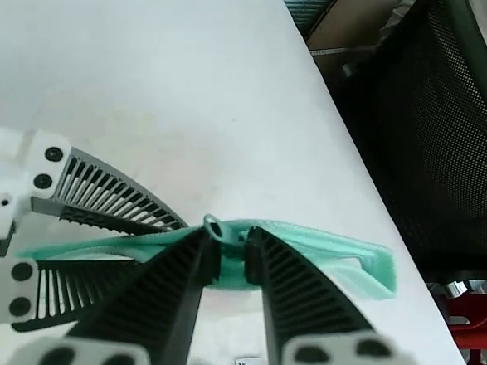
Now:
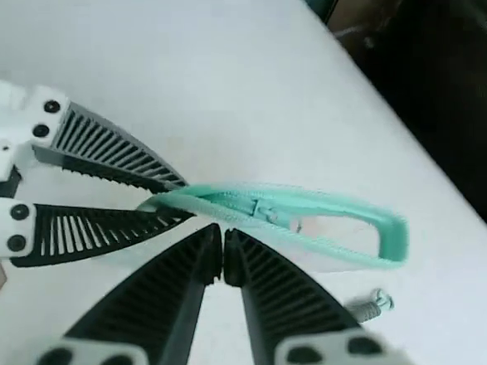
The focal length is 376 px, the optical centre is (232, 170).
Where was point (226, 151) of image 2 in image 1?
[175, 168]
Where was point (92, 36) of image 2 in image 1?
[35, 9]
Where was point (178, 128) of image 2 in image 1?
[123, 135]
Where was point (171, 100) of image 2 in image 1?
[120, 100]
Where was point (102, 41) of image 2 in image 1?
[47, 17]
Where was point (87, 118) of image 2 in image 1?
moved
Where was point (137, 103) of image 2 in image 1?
[78, 97]
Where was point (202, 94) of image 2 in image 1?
[157, 98]
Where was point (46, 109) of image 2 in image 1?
moved
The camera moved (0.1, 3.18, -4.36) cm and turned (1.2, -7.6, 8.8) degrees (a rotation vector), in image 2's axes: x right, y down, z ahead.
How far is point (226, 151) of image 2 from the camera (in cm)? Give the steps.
In image 1: (175, 168)
Lens distortion: small
Corrected for the turn = (175, 168) rotated by (-1.2, 7.6, -8.8) degrees = (226, 181)
Shift in y = 181 - 151 = 30 px
Pixels from centre = 181 - 170 = 11 px
Depth = (focal length × move down - pixels from centre × move ahead) / shift = (376 × 3.18 - 11 × (-4.36)) / 30 = (1195.68 - (-47.96)) / 30 = 1243.64 / 30 = 41.5 cm
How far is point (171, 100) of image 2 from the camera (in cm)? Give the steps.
In image 1: (120, 100)
Lens distortion: small
Corrected for the turn = (120, 100) rotated by (-1.2, 7.6, -8.8) degrees = (164, 124)
Shift in y = 124 - 100 = 24 px
Pixels from centre = 124 - 170 = -46 px
Depth = (focal length × move down - pixels from centre × move ahead) / shift = (376 × 3.18 - (-46) × (-4.36)) / 24 = (1195.68 - 200.56) / 24 = 995.12 / 24 = 41.5 cm
